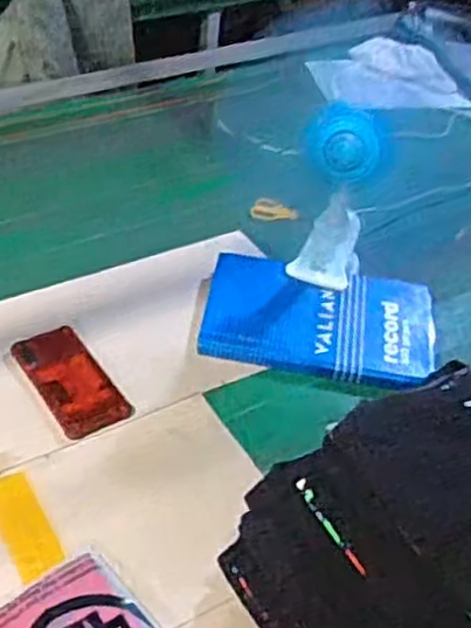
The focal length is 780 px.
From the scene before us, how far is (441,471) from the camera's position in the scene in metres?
0.57

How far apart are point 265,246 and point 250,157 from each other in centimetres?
18.9

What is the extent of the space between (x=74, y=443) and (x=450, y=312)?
532 mm

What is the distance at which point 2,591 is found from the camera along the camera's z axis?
0.69 meters

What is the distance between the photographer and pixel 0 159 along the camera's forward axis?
1198 mm

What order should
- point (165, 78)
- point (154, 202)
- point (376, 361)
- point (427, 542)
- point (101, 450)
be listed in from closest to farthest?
point (427, 542) → point (101, 450) → point (376, 361) → point (154, 202) → point (165, 78)

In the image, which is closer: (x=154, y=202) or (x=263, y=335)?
(x=263, y=335)

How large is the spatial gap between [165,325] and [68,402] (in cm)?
16.5

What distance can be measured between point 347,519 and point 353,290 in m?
0.47

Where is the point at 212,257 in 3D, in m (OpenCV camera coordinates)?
(-0.033, -0.077, 1.065)

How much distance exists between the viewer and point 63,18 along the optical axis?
72.02 inches

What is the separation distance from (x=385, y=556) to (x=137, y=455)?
346 mm

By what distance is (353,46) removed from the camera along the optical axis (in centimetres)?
162.8

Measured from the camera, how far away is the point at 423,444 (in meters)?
0.58

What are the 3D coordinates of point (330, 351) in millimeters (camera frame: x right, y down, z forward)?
(111, 44, 951)

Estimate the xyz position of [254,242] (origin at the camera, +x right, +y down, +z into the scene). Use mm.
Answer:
(24, -99, 1086)

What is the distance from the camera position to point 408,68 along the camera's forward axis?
1600 millimetres

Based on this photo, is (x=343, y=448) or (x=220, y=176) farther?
(x=220, y=176)

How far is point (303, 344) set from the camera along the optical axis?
959 mm

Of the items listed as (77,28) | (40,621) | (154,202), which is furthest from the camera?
(77,28)

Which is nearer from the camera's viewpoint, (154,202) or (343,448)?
(343,448)

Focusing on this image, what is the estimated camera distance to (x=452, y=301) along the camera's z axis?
108.8 cm

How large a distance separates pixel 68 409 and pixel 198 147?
52.2 centimetres
